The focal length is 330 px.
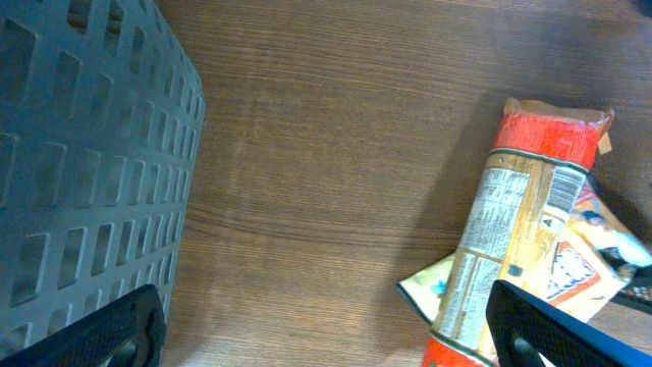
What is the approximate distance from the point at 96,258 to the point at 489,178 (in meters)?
0.314

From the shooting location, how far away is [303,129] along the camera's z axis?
0.347 m

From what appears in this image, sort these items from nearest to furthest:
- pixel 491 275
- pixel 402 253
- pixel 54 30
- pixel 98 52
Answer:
pixel 54 30 → pixel 98 52 → pixel 491 275 → pixel 402 253

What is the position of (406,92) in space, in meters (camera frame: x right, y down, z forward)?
(0.084, -0.097, 0.349)

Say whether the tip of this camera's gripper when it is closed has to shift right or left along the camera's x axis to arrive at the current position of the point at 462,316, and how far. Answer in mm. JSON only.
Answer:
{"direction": "right", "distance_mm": 115}

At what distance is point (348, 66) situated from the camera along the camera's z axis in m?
0.351

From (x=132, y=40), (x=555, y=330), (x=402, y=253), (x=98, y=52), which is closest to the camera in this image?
(x=555, y=330)

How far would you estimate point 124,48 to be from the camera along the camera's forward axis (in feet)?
0.619

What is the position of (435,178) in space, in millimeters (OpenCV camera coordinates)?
(112, -6, 344)

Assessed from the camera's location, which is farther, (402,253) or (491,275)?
(402,253)

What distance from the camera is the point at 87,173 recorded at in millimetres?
173

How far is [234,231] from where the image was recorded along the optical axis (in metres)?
0.341

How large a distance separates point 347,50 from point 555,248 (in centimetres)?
27.3

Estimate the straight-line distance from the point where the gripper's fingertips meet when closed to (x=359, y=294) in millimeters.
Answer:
257

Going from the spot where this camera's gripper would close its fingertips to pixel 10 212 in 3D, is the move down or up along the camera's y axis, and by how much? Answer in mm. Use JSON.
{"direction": "up", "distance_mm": 23}

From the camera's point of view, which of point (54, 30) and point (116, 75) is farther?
point (116, 75)

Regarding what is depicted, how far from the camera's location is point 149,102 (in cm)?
22.6

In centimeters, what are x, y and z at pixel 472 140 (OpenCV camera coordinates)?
(15.2, -4.6, 34.6)

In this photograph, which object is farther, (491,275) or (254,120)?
(254,120)

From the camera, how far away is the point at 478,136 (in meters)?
0.347

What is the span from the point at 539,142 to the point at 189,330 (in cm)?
38.6

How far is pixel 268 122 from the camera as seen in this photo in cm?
34.8

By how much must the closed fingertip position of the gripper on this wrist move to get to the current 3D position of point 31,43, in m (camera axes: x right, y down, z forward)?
(-0.114, -0.088, 0.032)

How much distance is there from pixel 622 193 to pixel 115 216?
46.3cm

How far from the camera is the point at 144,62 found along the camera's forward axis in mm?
214

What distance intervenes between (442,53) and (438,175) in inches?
5.17

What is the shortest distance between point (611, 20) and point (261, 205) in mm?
424
